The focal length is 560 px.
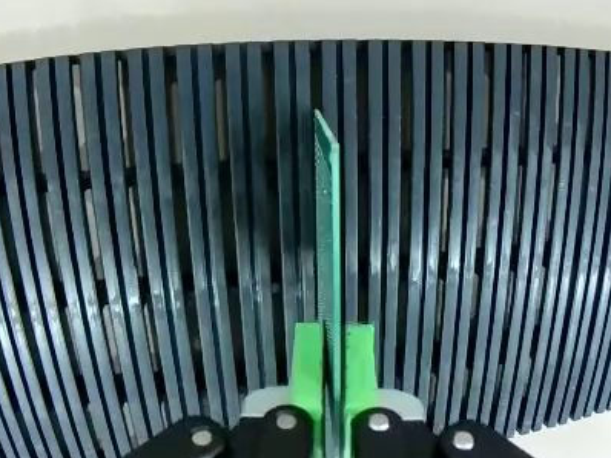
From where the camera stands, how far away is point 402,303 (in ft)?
0.696

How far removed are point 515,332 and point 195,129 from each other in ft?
0.504

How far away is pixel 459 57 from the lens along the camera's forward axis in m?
0.183

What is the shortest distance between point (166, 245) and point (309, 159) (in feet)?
0.189

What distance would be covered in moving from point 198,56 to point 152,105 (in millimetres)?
23

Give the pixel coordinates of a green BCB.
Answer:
[329, 217]

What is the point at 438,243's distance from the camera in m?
0.204

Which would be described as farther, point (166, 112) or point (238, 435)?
point (166, 112)

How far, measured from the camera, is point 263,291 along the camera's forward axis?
198mm

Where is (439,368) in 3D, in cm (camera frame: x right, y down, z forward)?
(5.6, 5.8, 22.2)

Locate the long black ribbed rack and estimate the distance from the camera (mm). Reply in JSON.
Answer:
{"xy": [65, 238], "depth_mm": 181}

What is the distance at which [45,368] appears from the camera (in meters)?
0.194

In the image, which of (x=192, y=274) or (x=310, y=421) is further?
(x=192, y=274)

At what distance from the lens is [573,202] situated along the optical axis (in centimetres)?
20.8

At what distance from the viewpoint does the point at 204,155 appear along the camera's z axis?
0.180 m

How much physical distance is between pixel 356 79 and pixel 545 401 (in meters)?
0.175

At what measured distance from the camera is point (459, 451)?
9.6 cm

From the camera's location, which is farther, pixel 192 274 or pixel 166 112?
pixel 192 274

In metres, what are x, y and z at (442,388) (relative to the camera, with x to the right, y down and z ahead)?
(0.058, 0.068, 0.225)
